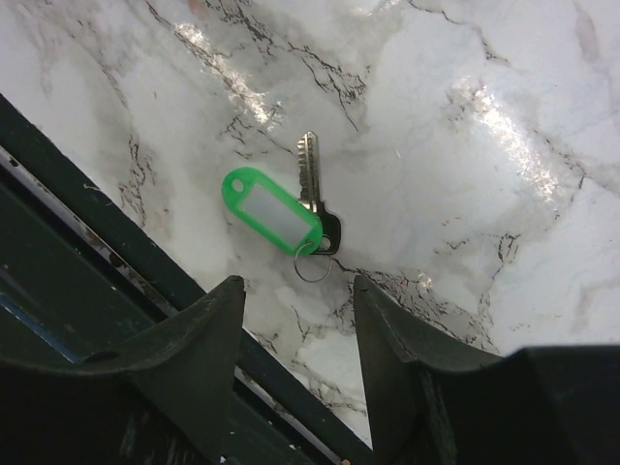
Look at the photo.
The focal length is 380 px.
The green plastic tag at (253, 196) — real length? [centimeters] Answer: About 4.9 cm.
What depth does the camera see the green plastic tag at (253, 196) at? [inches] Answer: About 6.4 in.
